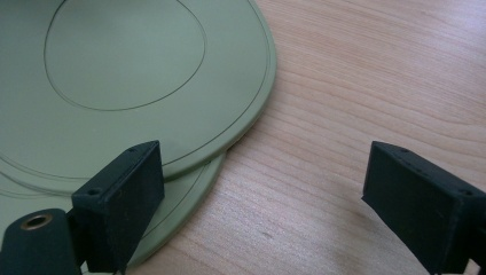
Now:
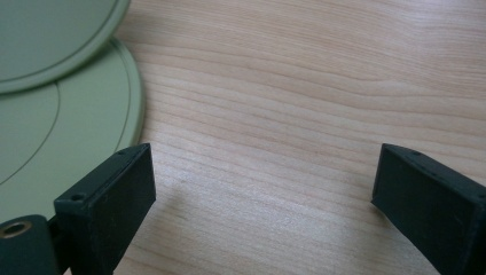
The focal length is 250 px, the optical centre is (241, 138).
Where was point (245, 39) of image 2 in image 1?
[326, 65]
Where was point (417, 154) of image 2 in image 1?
on the gripper
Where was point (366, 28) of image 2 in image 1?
[447, 69]
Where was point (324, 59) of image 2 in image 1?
[406, 95]
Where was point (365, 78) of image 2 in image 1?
[449, 120]
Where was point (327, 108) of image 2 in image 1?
[411, 145]
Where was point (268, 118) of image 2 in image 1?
[352, 147]
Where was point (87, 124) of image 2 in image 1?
[178, 128]
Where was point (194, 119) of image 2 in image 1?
[278, 138]
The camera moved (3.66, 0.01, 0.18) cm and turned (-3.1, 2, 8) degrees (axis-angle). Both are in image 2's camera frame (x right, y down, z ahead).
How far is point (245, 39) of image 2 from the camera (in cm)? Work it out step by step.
Same point in image 1: (326, 65)
Lens distortion: small
Without the rotation = (326, 65) rotated by (3.1, -2, -8) degrees = (306, 40)
Parallax in x = 306 - 245 = 61 px
Pixels from centre = 306 - 241 = 65 px
Depth = (focal length × move right - pixels from centre × move ahead) / parallax = (250 × 3.66 - 65 × 0.18) / 61 = (915 - 11.7) / 61 = 903.3 / 61 = 14.8 cm
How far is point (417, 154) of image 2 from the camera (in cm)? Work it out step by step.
Same point in image 1: it moves with the camera, so can't triangulate
Estimated depth ≈ 7.8 cm
